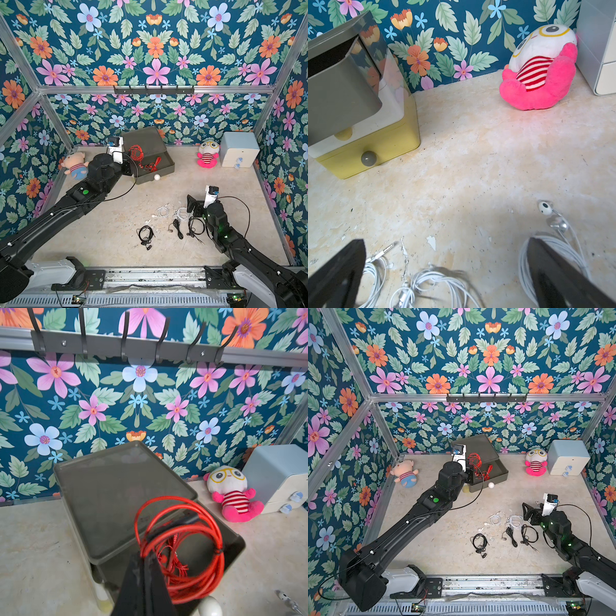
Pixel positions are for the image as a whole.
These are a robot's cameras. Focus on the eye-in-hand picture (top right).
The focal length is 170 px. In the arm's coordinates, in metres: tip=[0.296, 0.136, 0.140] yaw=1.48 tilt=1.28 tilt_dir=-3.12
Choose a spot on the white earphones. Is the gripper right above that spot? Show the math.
White earphones: pixel (434, 280)
Where the gripper would land: (486, 292)
Error right in the image ≈ -0.057 m
Error up in the image ≈ 0.013 m
Image right, in the arm's axes = (cos(yaw), sin(yaw)) = (cos(1.48), sin(1.48)) = (0.091, 0.996)
Image up, in the arm's axes = (-sin(yaw), cos(yaw)) = (-0.996, 0.091)
Move = error right × image right + error up × image up = -0.057 × (0.091, 0.996) + 0.013 × (-0.996, 0.091) = (-0.018, -0.056) m
Goal = tip + move = (0.296, 0.136) + (-0.018, -0.056) = (0.278, 0.080) m
Length of the move = √((-0.018)² + (-0.056)²) = 0.059 m
Lined up (within 0.02 m)? 0.059 ≥ 0.02, so no
